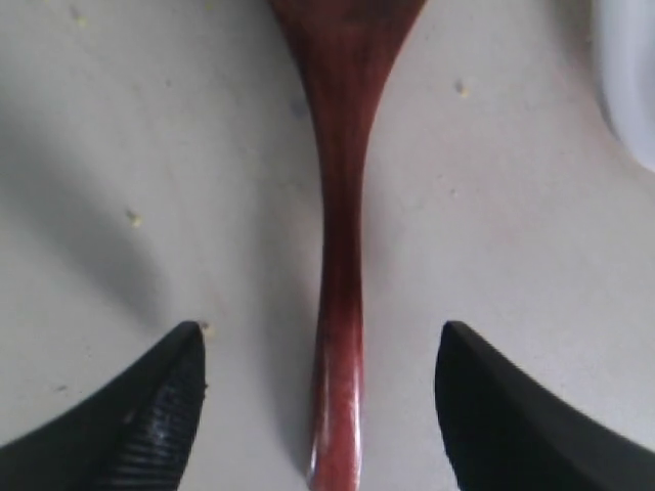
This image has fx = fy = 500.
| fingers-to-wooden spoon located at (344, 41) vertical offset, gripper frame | up 3 inches |
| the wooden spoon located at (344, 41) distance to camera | 4 inches |
